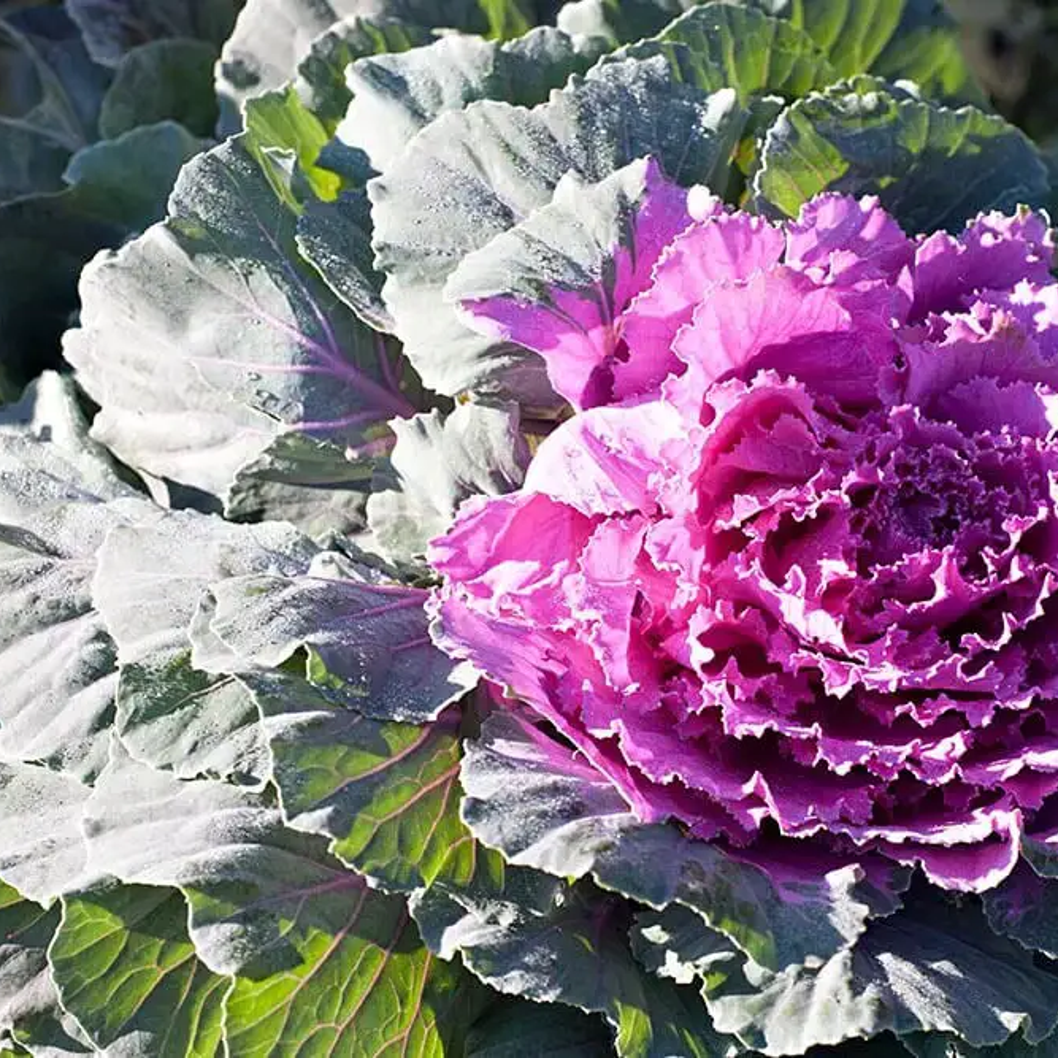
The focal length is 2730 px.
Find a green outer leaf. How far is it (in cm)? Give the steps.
Position in the image: (652, 855)
Edge pixels: (462, 776), (855, 938)
Size in pixels = sqrt((855 - 462)^2 + (938 - 776)^2) = 425 px
Actual size: about 8.5 cm
Depth = focal length * actual size / size in pixels = 2730 * 8.5 / 425 = 54.6 cm
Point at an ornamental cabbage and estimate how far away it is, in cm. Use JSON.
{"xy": [860, 533], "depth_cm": 55.4}
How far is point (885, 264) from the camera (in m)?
0.599
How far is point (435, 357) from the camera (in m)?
0.586
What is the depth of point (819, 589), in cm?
54.2
